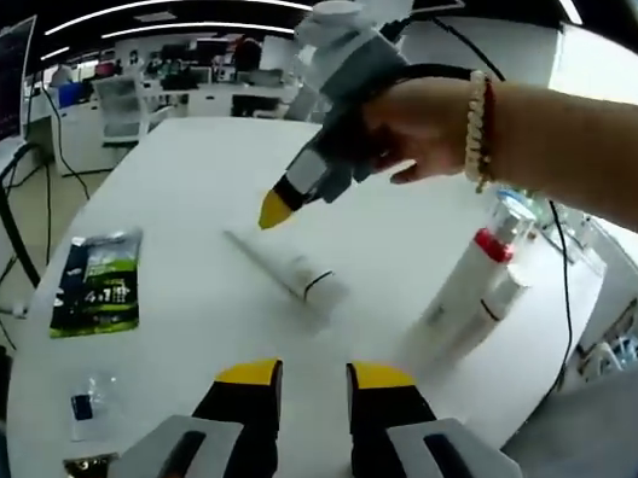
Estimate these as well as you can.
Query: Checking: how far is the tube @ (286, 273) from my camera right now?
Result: 26.4 cm
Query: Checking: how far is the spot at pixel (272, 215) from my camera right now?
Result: 22.2 cm
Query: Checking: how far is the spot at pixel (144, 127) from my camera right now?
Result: 132.7 cm
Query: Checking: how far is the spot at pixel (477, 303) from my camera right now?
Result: 19.6 cm
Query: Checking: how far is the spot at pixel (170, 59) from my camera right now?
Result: 314.9 cm
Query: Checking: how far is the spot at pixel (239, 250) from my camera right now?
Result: 30.0 cm
